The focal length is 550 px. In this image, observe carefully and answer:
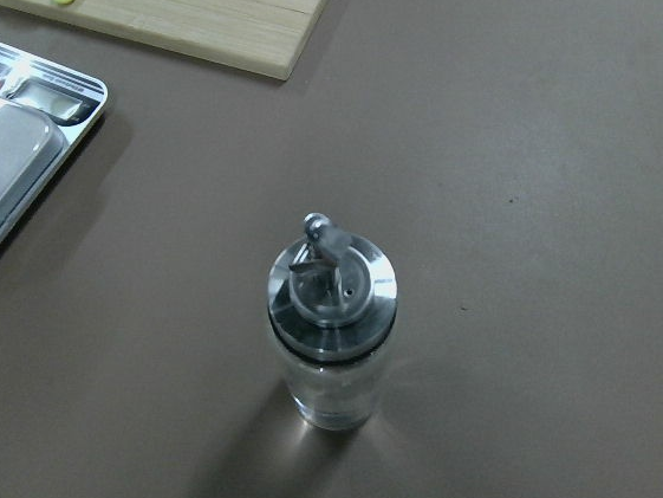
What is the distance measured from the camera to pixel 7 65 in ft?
1.49

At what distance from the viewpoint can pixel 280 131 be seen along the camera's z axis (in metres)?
0.44

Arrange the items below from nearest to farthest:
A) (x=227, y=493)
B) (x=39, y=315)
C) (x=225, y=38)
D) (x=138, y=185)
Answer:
(x=227, y=493) → (x=39, y=315) → (x=138, y=185) → (x=225, y=38)

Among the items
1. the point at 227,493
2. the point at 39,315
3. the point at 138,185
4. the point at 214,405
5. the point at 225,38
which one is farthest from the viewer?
the point at 225,38

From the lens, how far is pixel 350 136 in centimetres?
44.1

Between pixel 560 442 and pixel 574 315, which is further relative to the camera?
pixel 574 315

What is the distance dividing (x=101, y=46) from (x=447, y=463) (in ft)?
1.46

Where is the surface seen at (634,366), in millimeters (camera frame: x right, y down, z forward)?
(199, 77, 360)

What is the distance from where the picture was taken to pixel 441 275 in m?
0.39

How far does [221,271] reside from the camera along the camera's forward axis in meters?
0.40

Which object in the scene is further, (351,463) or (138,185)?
(138,185)

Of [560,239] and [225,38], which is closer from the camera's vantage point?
[560,239]

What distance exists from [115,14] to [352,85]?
221 millimetres

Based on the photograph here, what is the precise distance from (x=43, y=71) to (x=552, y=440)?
0.47m

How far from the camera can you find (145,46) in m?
0.48

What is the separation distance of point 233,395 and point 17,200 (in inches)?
8.35

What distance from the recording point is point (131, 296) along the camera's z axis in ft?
1.27

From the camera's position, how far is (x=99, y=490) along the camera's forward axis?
33.7 cm

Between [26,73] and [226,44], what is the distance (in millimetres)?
166

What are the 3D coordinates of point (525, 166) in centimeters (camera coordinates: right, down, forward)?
(15.1, -6.5, 42.5)

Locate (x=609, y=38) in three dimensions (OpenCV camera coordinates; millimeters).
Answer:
(245, -185, 476)

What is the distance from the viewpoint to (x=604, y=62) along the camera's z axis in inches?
18.32

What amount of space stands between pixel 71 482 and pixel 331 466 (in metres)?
0.16
